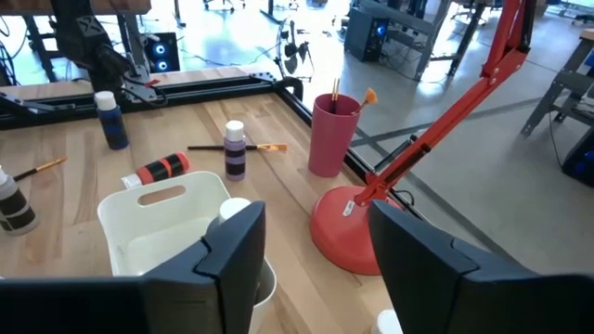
Camera distance of the spot at pixel (195, 17)? (Unit: cm)
420 cm
Estimate how far from the lens the spot at pixel (152, 199) is. (Unit: cm)
44 cm
What distance separates the spot at pixel (30, 23) from the spot at pixel (575, 258)? (Unit: cm)
380 cm
